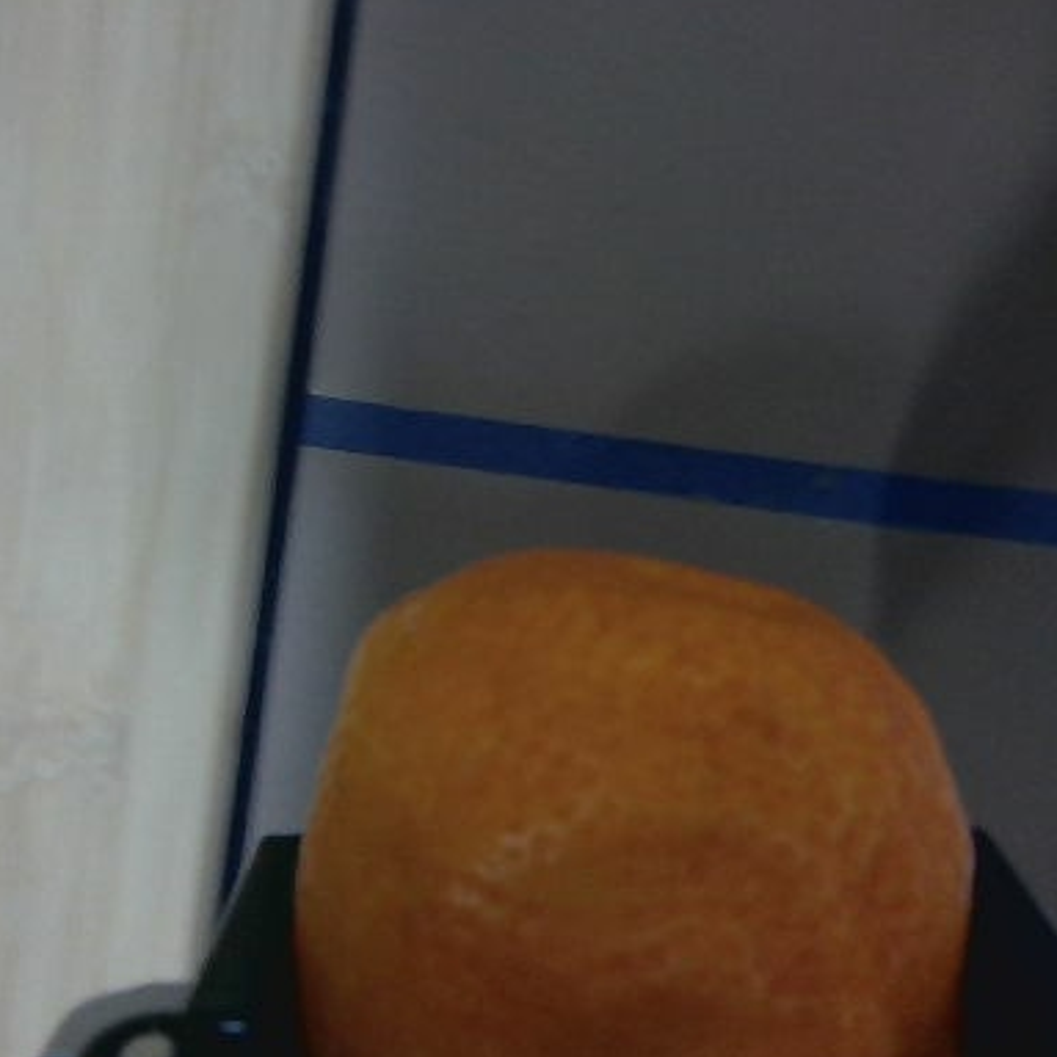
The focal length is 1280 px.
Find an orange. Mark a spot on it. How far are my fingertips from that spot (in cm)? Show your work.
Where the fingertips would meet: pixel (611, 891), depth ≈ 16.0 cm
Orange: pixel (636, 834), depth ≈ 11.9 cm
Ahead = object depth - fingertip depth = 11.9 - 16.0 = -4.1 cm
Right of the fingertips ≈ -0.1 cm
Down from the fingertips ≈ -2.0 cm
Distance = √(ahead² + right² + down²) = √((-4.1)² + (-0.1)² + (-2.0)²) = 4.6 cm
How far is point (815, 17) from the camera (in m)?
0.21
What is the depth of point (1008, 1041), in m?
0.12
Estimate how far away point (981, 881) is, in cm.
13.6
